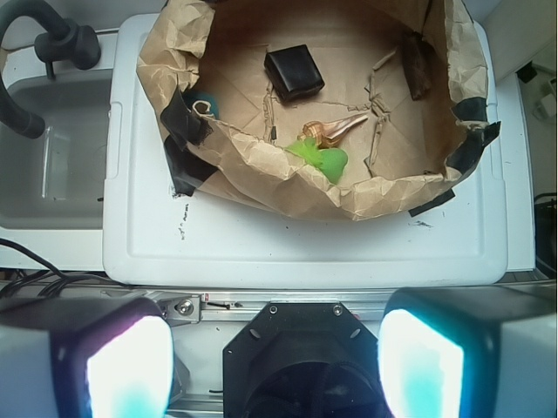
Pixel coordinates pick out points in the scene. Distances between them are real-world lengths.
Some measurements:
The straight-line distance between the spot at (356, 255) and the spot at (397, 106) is fifteen centimetres.
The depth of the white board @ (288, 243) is twenty-eight centimetres.
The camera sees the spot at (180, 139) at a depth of nineteen centimetres.
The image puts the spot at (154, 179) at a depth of twenty-nine centimetres.
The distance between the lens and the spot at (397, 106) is twenty-eight centimetres.
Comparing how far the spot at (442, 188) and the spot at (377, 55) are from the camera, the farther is the spot at (377, 55).
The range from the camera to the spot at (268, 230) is twenty-eight centimetres.
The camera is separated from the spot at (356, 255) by twenty-eight centimetres.
